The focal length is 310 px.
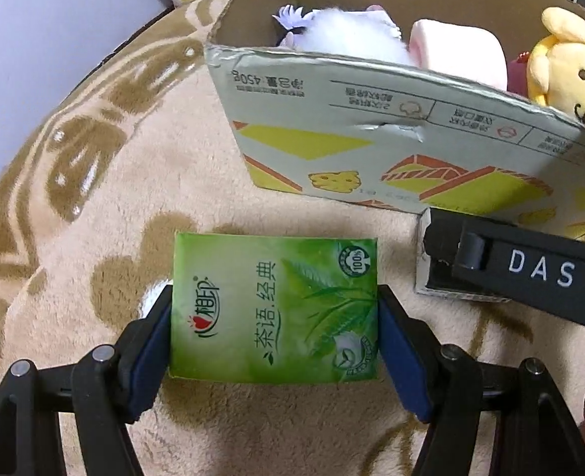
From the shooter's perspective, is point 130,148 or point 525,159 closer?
point 525,159

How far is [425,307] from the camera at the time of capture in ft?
0.531

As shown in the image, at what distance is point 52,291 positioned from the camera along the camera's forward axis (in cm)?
16.6

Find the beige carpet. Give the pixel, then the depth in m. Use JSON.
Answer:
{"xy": [80, 242], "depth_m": 0.181}

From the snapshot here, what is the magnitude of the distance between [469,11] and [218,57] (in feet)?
0.639

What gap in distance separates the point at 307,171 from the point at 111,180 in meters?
0.147

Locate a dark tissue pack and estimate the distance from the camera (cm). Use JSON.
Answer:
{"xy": [425, 283], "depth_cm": 15.1}

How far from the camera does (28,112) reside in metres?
0.678

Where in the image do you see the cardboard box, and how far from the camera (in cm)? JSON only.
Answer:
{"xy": [383, 131], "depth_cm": 11.1}

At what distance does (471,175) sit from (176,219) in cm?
16.9

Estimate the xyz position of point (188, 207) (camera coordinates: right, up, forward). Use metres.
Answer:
(-0.066, 0.019, 0.190)

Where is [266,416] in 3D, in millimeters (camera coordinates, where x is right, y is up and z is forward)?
(-12, -93, 143)

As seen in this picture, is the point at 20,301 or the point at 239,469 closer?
the point at 239,469

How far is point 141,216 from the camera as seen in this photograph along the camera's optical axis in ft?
0.615

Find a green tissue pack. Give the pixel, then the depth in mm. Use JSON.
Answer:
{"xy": [275, 307], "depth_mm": 100}

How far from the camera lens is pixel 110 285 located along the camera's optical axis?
16.6cm

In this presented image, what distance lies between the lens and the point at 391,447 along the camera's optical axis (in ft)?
0.440

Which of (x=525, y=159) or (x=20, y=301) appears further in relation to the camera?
(x=20, y=301)

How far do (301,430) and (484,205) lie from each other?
0.154 m

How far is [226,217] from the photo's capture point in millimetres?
188

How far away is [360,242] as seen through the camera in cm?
10.9
